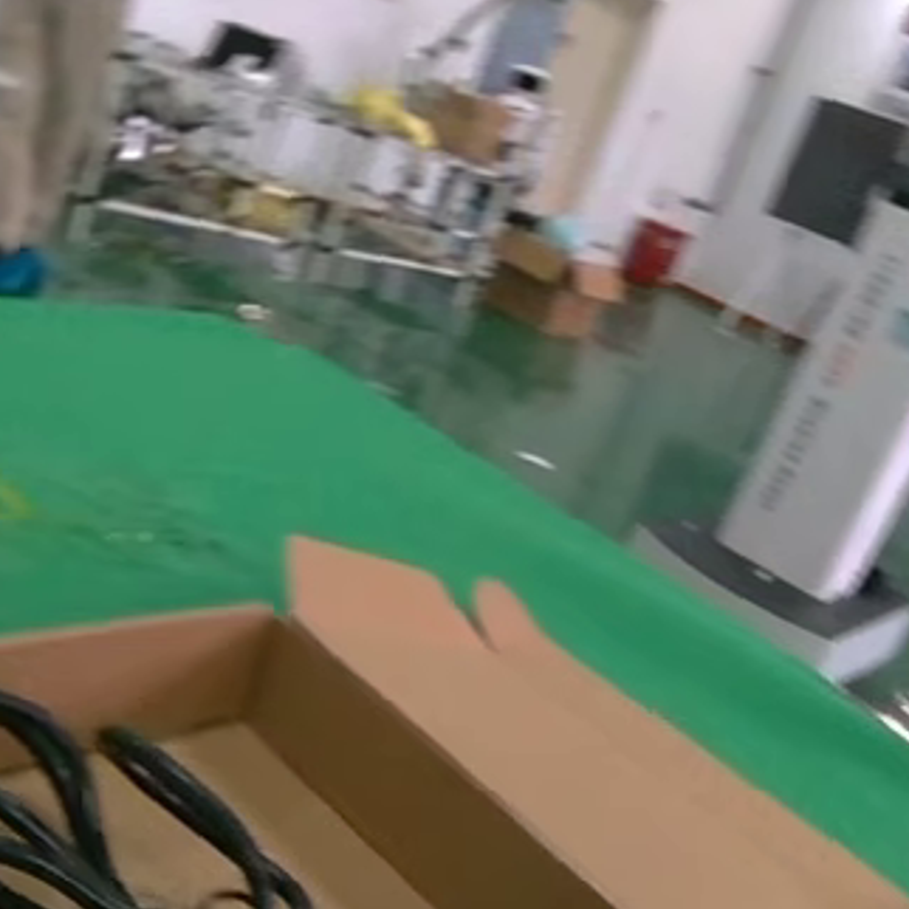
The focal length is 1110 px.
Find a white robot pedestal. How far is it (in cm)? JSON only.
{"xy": [789, 560], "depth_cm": 247.3}
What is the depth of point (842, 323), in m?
2.358
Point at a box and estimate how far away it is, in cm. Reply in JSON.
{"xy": [543, 289], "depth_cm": 564.5}
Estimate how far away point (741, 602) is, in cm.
229.6
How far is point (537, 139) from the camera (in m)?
5.653
